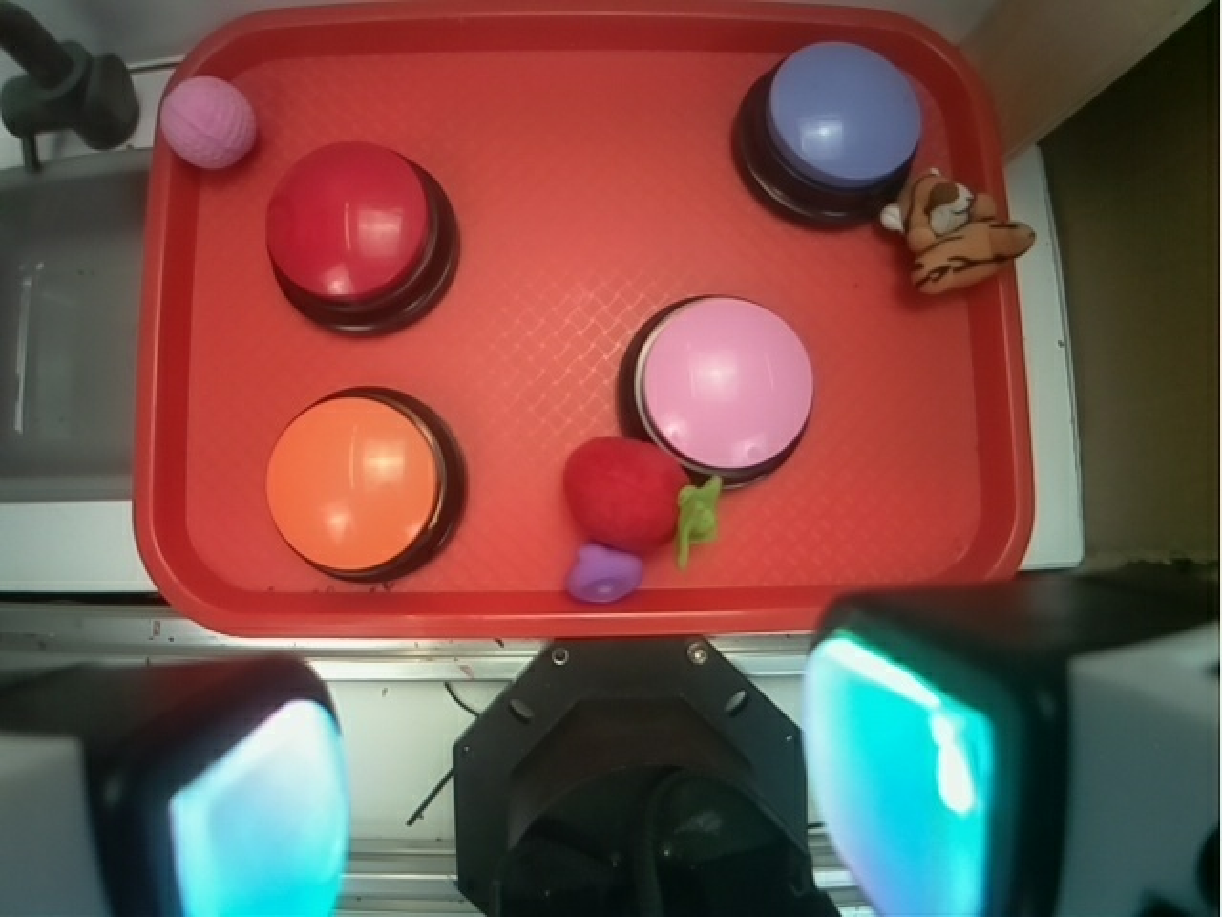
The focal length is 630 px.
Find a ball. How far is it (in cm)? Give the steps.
Pixel: (207, 123)
Opposite edges: (174, 88), (244, 158)
Size in pixels = sqrt((244 - 174)^2 + (158 - 88)^2) = 99 px
Actual size ≈ 4.2 cm
Depth = focal length * actual size / size in pixels = 630 * 4.2 / 99 = 26.7 cm
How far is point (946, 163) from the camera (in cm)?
30.6
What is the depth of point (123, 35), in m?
0.293
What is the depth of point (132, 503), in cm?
27.8
